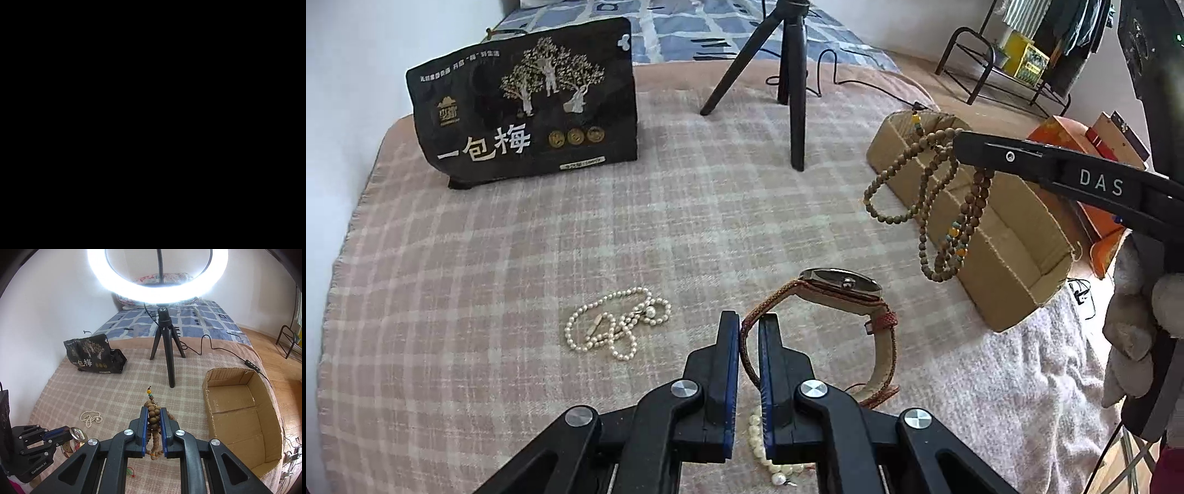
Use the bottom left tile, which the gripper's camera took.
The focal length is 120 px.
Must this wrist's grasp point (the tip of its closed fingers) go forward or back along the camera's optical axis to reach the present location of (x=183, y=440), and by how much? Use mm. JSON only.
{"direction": "back", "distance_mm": 59}

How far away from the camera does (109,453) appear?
0.185 ft

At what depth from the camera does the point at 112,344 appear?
50.9 centimetres

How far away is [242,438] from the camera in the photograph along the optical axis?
0.590ft

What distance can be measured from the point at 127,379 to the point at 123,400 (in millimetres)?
71

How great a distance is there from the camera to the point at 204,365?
345 millimetres

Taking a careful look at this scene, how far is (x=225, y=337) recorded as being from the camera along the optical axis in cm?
45.8

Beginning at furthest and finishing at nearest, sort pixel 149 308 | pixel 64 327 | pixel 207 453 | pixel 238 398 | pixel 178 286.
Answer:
1. pixel 149 308
2. pixel 64 327
3. pixel 238 398
4. pixel 178 286
5. pixel 207 453

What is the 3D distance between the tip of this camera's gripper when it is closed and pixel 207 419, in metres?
0.161

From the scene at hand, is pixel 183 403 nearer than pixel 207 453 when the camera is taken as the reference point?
No

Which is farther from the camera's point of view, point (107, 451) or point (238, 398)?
point (238, 398)

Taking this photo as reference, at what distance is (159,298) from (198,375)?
0.770 ft

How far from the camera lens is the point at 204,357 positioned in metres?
0.366

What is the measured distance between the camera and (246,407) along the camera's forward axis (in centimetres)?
22.2

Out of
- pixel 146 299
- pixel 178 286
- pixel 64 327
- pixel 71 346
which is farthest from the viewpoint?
pixel 64 327

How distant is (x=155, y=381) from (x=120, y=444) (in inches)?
10.71

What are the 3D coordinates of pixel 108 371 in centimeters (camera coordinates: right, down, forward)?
(-14.6, -3.1, 36.8)

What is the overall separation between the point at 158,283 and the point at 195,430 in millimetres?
315

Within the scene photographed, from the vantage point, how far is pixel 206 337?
18.54 inches

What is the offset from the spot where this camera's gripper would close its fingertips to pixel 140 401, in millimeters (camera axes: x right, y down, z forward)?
(-29, 20, 167)

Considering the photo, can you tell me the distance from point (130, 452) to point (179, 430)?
4.0cm

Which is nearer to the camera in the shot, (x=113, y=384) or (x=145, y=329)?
(x=113, y=384)

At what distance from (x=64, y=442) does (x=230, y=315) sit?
1.817m

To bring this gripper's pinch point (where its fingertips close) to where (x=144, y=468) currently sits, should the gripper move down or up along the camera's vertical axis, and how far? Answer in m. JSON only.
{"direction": "down", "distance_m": 0.147}

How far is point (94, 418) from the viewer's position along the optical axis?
0.905 ft

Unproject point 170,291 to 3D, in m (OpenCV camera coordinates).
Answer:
(0.036, -0.168, 0.172)

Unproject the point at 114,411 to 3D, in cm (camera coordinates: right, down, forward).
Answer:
(-9.8, 8.2, 28.7)
